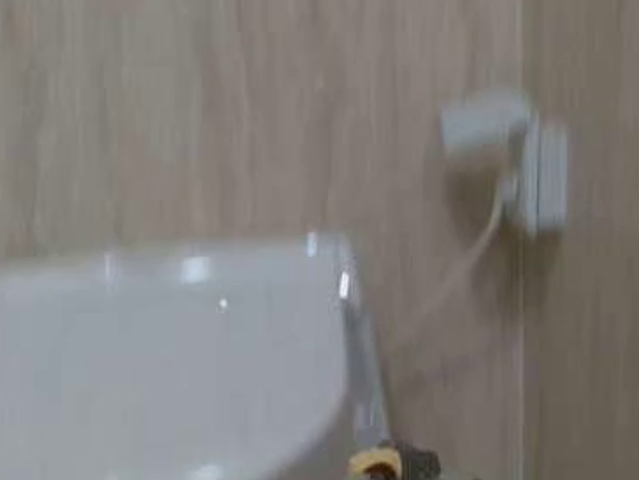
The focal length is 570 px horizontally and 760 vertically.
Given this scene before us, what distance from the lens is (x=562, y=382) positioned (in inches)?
28.88

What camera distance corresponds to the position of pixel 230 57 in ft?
2.562

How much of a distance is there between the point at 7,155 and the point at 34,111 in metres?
0.054

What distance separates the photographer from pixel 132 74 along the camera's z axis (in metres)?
0.784

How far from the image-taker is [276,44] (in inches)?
30.67

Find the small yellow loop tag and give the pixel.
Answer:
(371, 463)

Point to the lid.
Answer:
[71,373]

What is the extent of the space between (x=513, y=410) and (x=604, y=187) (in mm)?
286

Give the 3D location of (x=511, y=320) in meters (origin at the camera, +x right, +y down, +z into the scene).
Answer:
(0.280, 0.087, 0.798)

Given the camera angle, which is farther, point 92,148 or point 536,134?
point 92,148

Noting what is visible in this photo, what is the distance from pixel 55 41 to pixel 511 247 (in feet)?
2.133

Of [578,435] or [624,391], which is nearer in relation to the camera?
[624,391]

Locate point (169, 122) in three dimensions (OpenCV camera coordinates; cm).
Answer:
(-19.4, -11.5, 78.3)

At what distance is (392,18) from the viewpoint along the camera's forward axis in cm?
77.3

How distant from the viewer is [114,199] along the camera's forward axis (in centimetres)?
78.3

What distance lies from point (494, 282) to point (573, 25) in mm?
272

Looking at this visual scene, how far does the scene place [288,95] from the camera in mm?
778

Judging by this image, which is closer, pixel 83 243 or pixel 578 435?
pixel 578 435

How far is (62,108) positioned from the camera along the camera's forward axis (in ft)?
2.586
